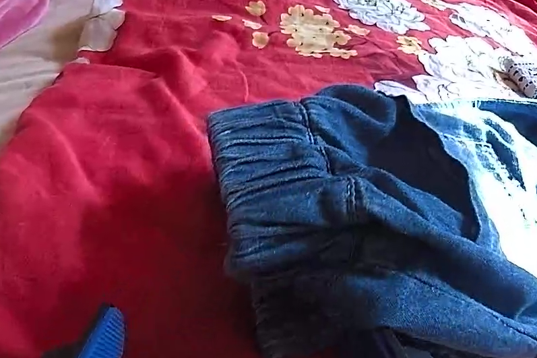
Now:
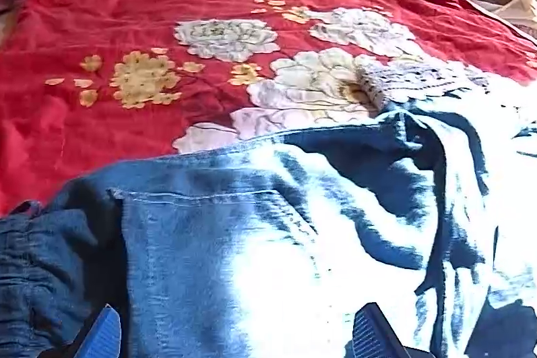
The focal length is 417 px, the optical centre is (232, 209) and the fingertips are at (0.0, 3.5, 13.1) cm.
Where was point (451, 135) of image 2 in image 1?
out of view
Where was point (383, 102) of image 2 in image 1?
[534, 92]
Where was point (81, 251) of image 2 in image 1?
[367, 140]
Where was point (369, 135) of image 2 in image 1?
out of view
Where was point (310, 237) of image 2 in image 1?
[519, 192]
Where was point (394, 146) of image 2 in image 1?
out of view
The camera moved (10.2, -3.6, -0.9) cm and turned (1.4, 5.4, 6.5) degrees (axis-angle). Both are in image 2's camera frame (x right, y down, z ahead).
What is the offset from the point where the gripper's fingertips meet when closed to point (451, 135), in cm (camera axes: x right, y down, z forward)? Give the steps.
Match in image 1: out of view, so can't triangulate
Depth by eye ≈ 25.2 cm
Right of the camera ≈ 14.8 cm
Down from the camera ≈ -5.0 cm
Offset = (right, down, depth) − fingertips = (14.8, -5.0, 25.2) − (0.0, 3.5, 13.1) = (14.8, -8.5, 12.1) cm
Between the fingers? no
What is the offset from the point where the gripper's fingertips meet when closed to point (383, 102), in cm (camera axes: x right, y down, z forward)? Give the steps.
Match in image 1: (534, 92)
Lens distortion: too large to triangulate
Depth by eye ≈ 32.8 cm
Right of the camera ≈ 12.7 cm
Down from the camera ≈ -9.0 cm
Offset = (right, down, depth) − fingertips = (12.7, -9.0, 32.8) − (0.0, 3.5, 13.1) = (12.7, -12.5, 19.7) cm
Between the fingers? no
